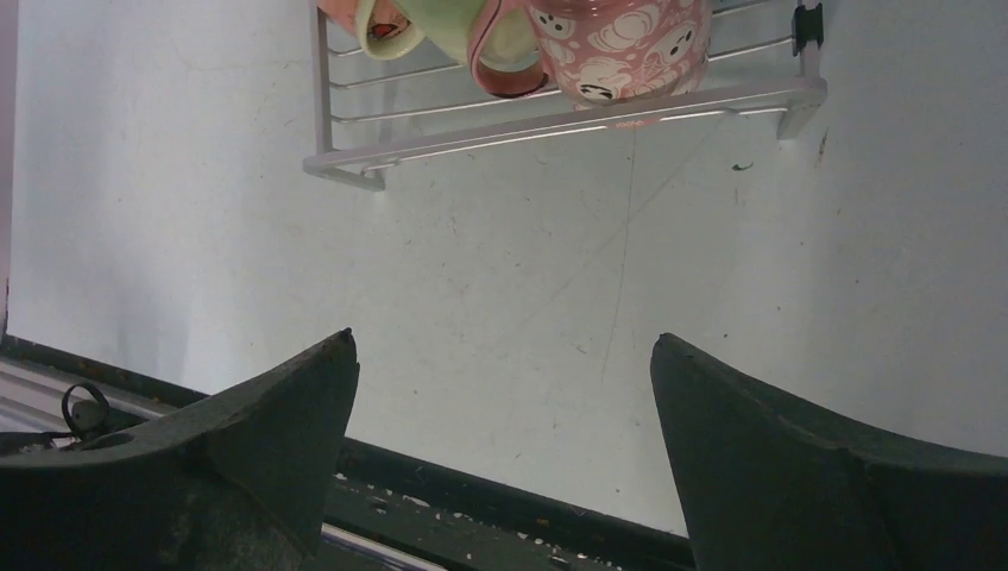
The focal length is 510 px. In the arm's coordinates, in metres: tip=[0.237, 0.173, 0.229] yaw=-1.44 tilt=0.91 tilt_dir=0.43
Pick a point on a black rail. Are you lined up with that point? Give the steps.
Black rail: at (499, 488)
Going straight down, the gripper lands at: (615, 300)
Error right in the picture ≈ -0.087 m
Error up in the picture ≈ -0.149 m
Picture right, in the arm's axes = (cos(yaw), sin(yaw)) = (cos(-1.44), sin(-1.44)) = (0.130, -0.991)
Picture up, in the arm's axes = (-sin(yaw), cos(yaw)) = (0.991, 0.130)
Move = error right × picture right + error up × picture up = -0.087 × (0.130, -0.991) + (-0.149) × (0.991, 0.130) = (-0.159, 0.067) m
Goal = tip + move = (0.237, 0.173) + (-0.159, 0.067) = (0.078, 0.240) m
Length of the move = √((-0.159)² + 0.067²) = 0.173 m
Lined up (within 0.02 m)? 0.173 ≥ 0.02, so no
